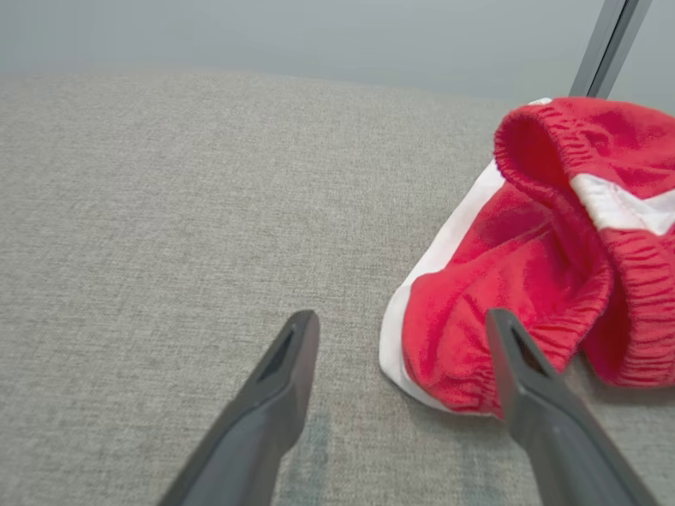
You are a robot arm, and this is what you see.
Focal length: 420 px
measured depth of pixel (x=518, y=468) = 11.5 cm
pixel (x=20, y=306) camera distance = 16.6 cm
range to pixel (x=116, y=504) = 11.5 cm
pixel (x=394, y=443) to pixel (x=116, y=504) dist = 7.7 cm
pixel (x=452, y=118) camera distance = 31.0 cm
range to pixel (x=394, y=443) = 12.3 cm
line length pixel (x=452, y=118) to pixel (x=20, y=306) = 27.2 cm
